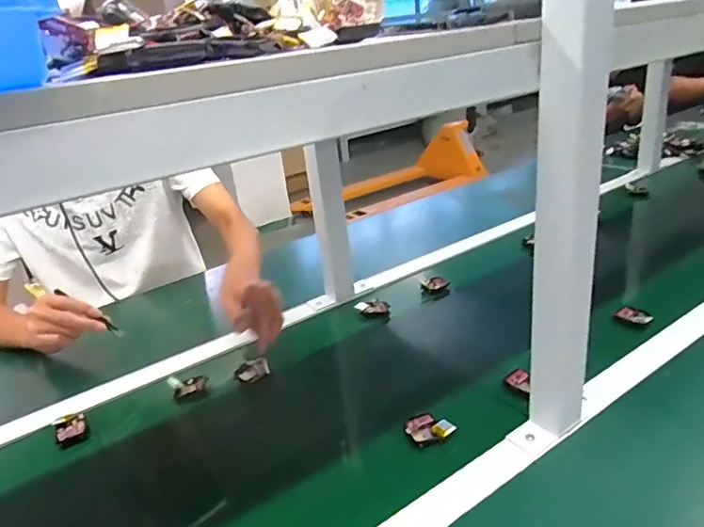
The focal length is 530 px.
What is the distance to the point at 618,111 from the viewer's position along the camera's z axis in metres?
1.62

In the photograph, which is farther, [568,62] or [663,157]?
[663,157]

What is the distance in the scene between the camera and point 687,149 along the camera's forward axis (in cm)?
132.4

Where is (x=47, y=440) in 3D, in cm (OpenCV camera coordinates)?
(-37.0, 21.5, 63.9)

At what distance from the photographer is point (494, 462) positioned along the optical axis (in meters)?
0.55

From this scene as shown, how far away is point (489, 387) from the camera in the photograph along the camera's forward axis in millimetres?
649

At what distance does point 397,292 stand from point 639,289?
0.89 meters

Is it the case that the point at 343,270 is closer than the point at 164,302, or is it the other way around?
the point at 343,270

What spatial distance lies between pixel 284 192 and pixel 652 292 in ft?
5.84

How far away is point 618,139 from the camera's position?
1.50m

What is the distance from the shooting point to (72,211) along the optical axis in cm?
94.4

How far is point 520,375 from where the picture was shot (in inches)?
25.42

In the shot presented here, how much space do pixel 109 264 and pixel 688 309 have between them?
1.42 m

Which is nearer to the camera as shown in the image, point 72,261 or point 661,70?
point 72,261

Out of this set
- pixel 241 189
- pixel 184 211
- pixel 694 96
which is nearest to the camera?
pixel 184 211

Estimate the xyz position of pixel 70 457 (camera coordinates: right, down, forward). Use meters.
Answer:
(-0.340, 0.234, 0.635)

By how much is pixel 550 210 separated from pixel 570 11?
164mm

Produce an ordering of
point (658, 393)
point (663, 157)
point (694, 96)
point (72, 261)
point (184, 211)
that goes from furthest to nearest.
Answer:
point (694, 96), point (663, 157), point (184, 211), point (72, 261), point (658, 393)

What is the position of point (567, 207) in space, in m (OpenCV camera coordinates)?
(0.192, -0.050, 0.470)

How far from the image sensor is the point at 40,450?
0.63 m

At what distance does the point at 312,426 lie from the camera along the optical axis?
804 mm

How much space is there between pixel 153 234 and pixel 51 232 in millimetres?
175

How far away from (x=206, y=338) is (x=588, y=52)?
0.94 metres
